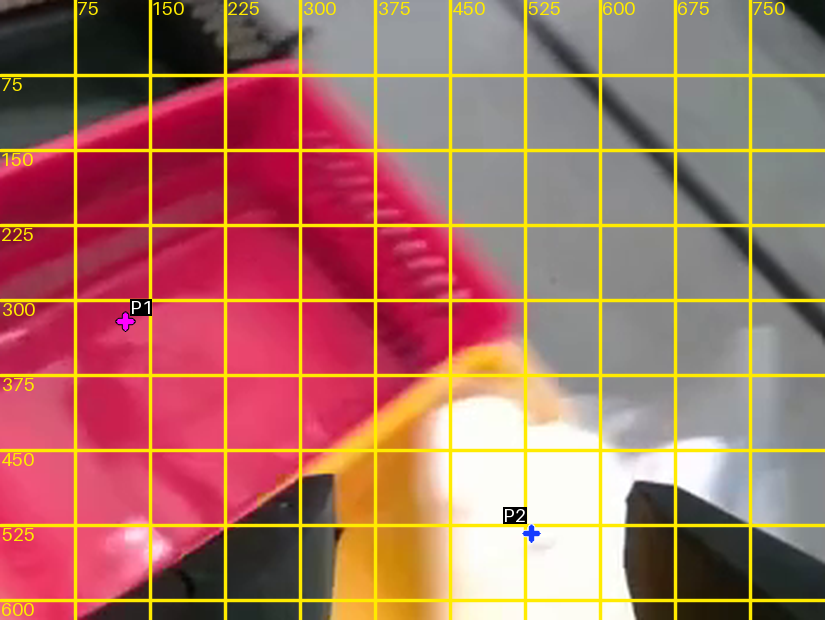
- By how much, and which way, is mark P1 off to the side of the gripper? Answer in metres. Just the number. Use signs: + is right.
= -0.101
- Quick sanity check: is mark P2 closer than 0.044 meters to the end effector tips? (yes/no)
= no
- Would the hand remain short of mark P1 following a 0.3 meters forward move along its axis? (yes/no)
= no
